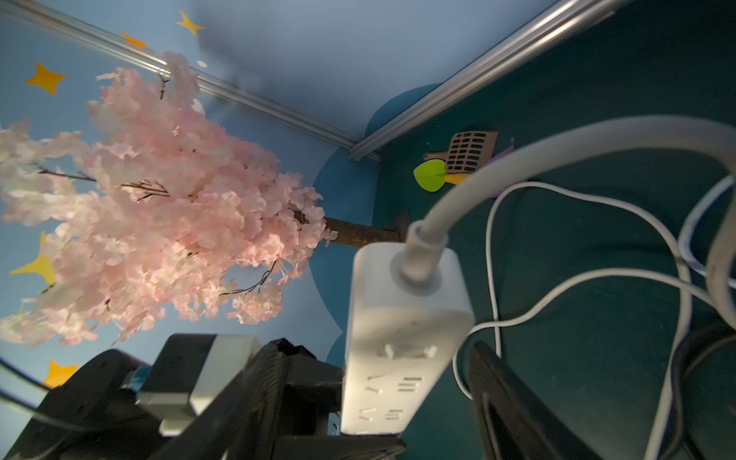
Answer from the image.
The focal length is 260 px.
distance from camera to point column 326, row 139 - 813 mm
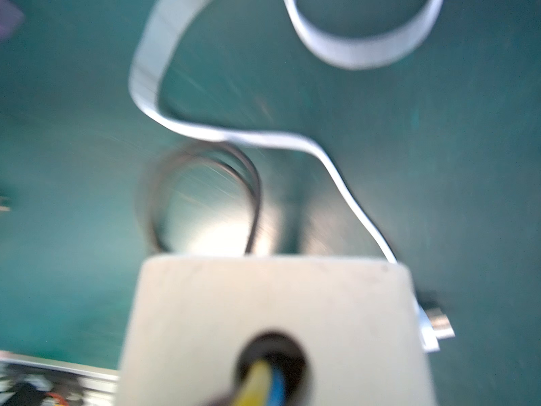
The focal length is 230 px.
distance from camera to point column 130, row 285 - 340 mm
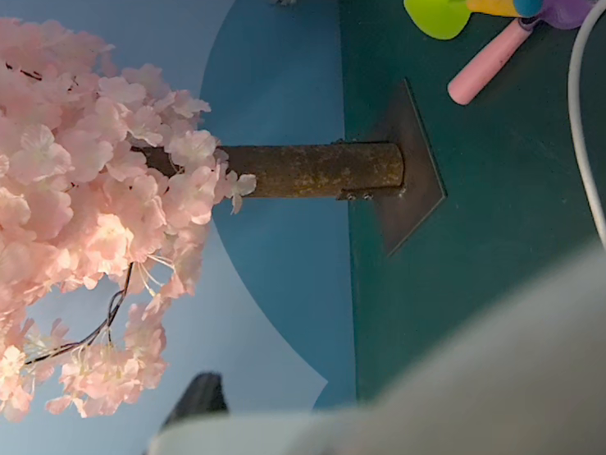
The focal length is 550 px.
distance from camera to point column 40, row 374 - 566 mm
